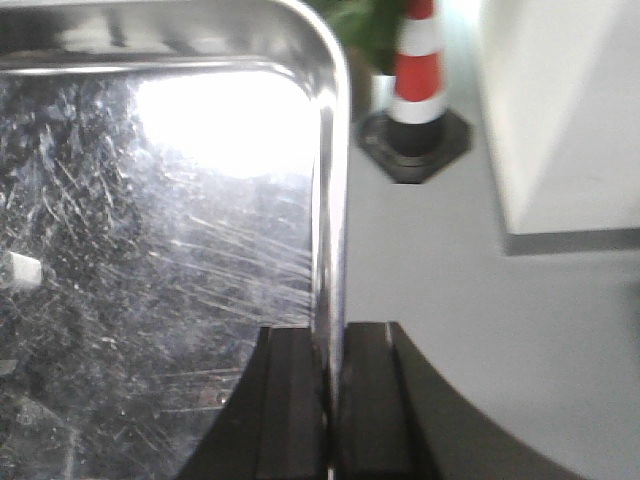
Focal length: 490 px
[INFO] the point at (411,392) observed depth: 87mm.
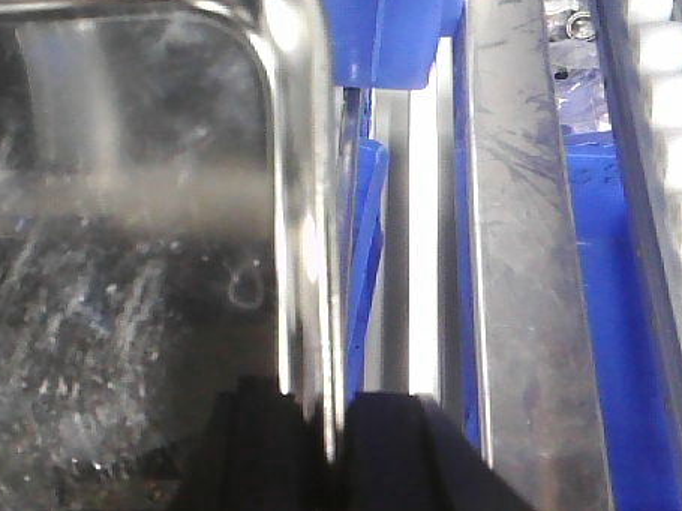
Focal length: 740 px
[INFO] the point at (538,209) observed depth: 278mm.
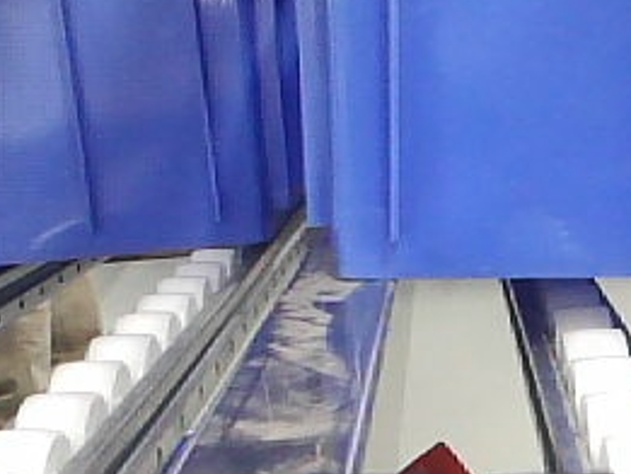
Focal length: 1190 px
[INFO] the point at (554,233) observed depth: 411mm.
